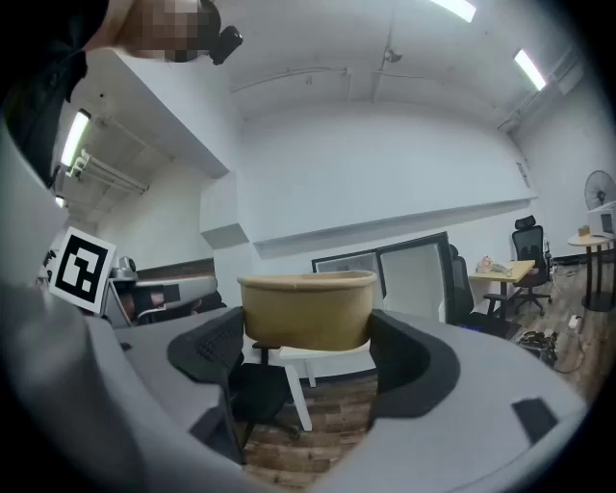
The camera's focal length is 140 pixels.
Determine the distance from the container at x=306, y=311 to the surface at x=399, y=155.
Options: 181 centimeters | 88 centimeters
181 centimeters
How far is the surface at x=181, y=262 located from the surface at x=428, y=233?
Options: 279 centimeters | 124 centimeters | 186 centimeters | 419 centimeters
279 centimeters
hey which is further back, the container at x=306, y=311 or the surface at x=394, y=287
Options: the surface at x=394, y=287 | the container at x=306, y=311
the surface at x=394, y=287
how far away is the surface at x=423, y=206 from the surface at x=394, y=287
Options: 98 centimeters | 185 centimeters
98 centimeters
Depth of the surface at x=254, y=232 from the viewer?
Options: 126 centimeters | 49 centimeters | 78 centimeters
126 centimeters
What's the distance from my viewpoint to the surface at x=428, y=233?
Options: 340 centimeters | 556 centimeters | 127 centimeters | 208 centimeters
127 centimeters
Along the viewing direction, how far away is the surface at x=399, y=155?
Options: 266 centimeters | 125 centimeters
125 centimeters
